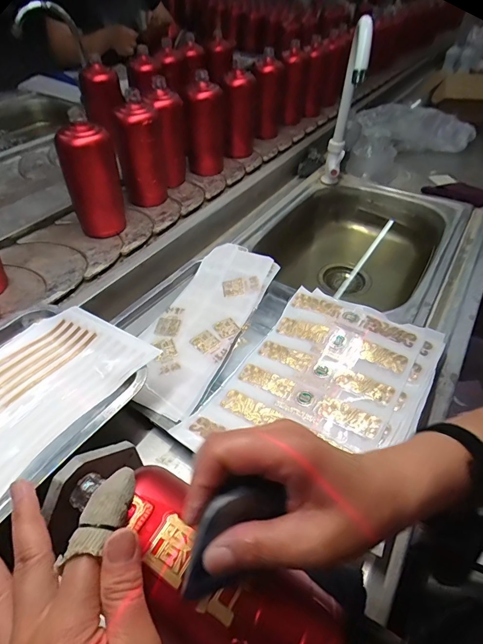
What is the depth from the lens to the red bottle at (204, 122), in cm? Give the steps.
Edge pixels: (203, 69), (206, 177)
True size across the view ~ 22.1 cm
Size in the image = sqrt((206 - 203)**2 + (177 - 69)**2) = 108 px
Focal length ~ 380 px
Distance = focal length * true size / size in the image = 380 * 22.1 / 108 = 77.8 cm
